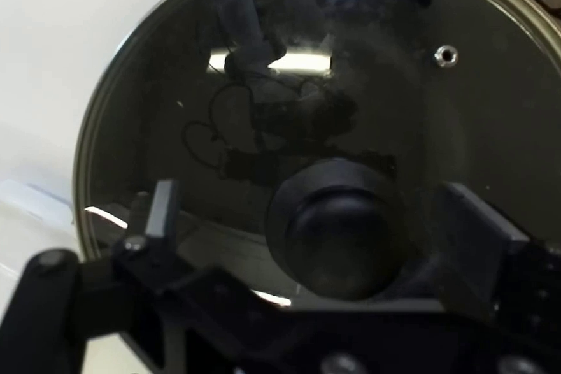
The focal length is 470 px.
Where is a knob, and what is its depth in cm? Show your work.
Location: (342, 234)
Edges: (320, 160), (350, 300)
Apparent span = sqrt((350 - 320)^2 + (300 - 160)^2) = 143 px
True span ≈ 5.7 cm
Depth = focal length * true span / apparent span = 470 * 5.7 / 143 = 18.7 cm
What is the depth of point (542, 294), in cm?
9.4
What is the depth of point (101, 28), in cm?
33.8
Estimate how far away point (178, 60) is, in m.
0.241
